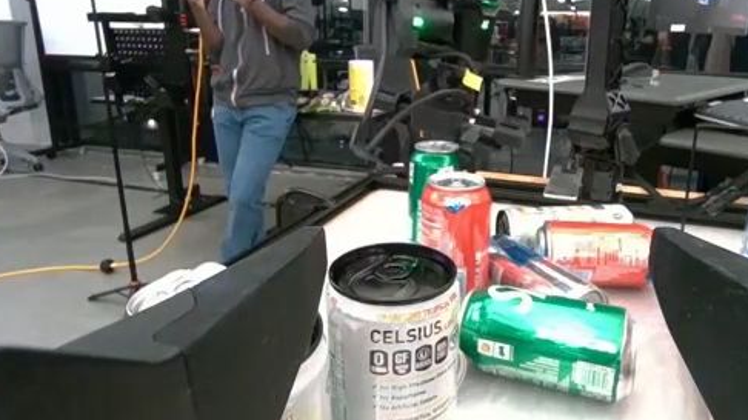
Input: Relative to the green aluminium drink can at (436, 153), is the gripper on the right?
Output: yes
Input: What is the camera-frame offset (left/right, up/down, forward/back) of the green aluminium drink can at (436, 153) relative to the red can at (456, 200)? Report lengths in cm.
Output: 1.7 left, 4.2 up and 9.2 forward
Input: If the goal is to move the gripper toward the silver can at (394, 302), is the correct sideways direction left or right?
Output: left
